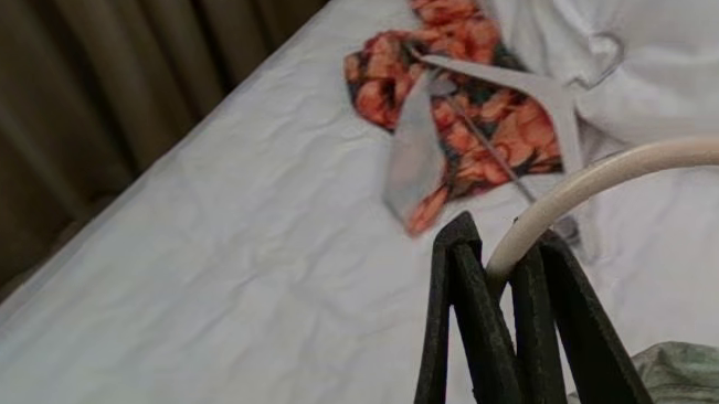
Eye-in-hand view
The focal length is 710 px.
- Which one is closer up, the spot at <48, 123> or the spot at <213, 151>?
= spot at <213, 151>
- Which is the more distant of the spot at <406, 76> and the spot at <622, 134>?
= spot at <406, 76>
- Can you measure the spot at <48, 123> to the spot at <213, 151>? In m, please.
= 0.91
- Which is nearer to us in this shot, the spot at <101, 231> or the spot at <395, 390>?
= spot at <395, 390>
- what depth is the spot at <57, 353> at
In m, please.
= 0.93
